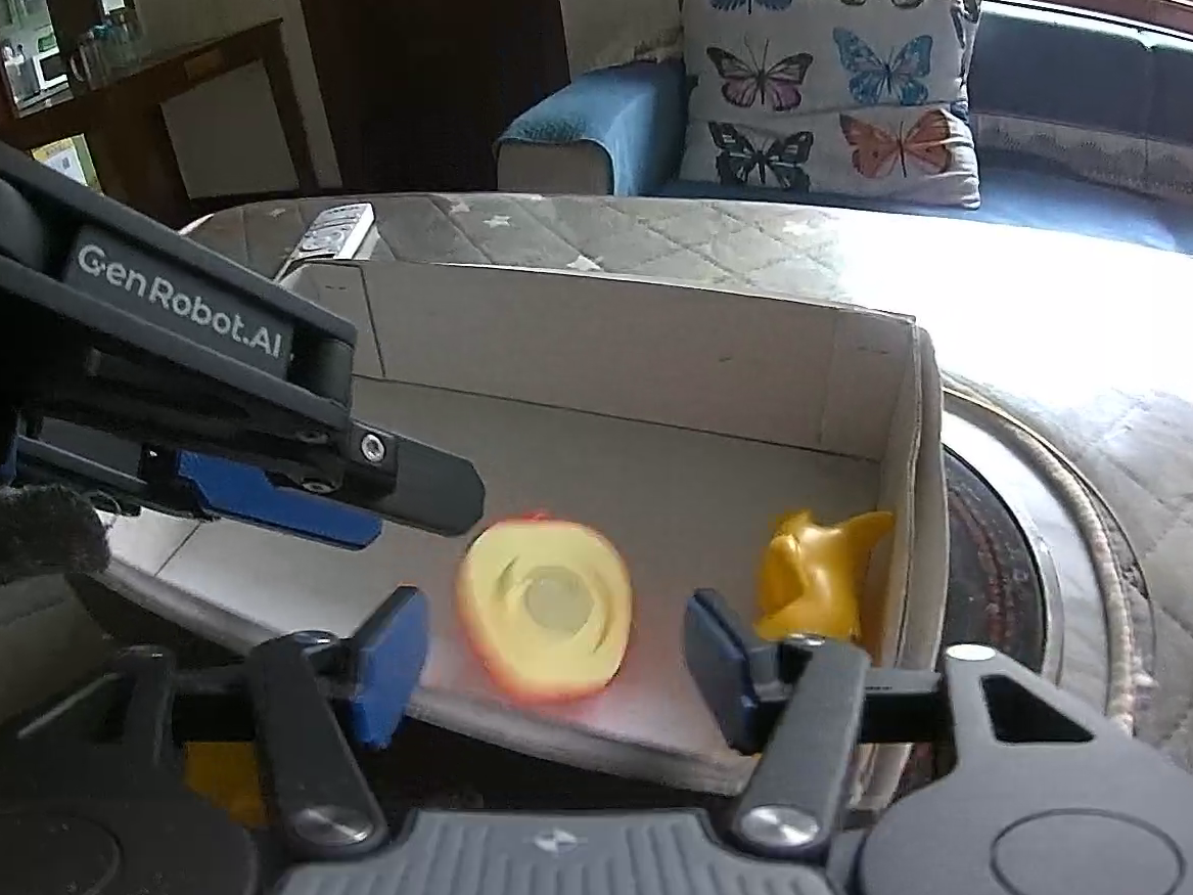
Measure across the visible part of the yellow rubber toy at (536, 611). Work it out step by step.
Physical span ~ 5.0 cm
Opposite edges: (459, 611), (631, 611)
Span in the image = 631 - 459 = 172 px
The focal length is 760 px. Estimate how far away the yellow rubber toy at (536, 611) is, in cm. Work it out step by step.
Distance = focal length * physical span / span in the image = 760 * 5.0 / 172 = 22.1 cm
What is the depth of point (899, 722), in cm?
8.2
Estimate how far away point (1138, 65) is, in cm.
120.8
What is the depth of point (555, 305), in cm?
31.2
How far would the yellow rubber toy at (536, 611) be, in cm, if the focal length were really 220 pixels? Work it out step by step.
Distance = focal length * physical span / span in the image = 220 * 5.0 / 172 = 6.4 cm
